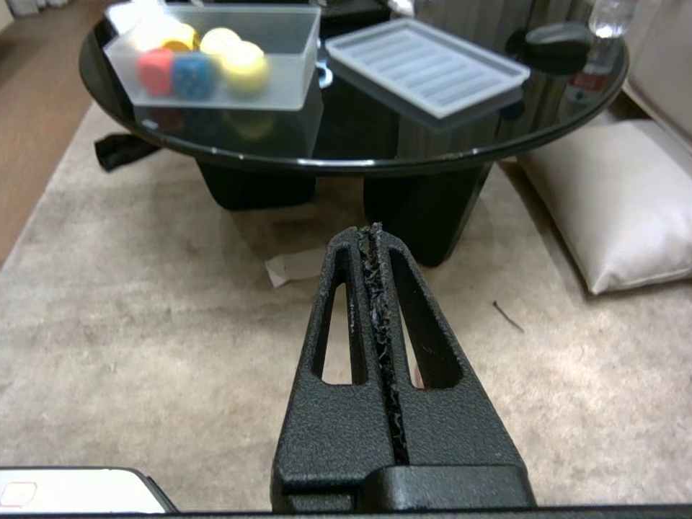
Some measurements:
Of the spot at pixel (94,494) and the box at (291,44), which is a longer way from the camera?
box at (291,44)
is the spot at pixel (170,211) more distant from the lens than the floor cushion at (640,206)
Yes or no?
Yes.
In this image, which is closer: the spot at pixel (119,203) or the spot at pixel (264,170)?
spot at pixel (264,170)
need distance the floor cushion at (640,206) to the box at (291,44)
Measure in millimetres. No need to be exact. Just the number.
702
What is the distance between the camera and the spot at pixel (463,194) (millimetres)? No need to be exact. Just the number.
791
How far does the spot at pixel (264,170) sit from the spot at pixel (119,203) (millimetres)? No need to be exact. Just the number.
716
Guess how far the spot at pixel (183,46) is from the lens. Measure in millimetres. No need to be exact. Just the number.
653
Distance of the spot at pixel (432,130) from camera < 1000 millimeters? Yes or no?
Yes.
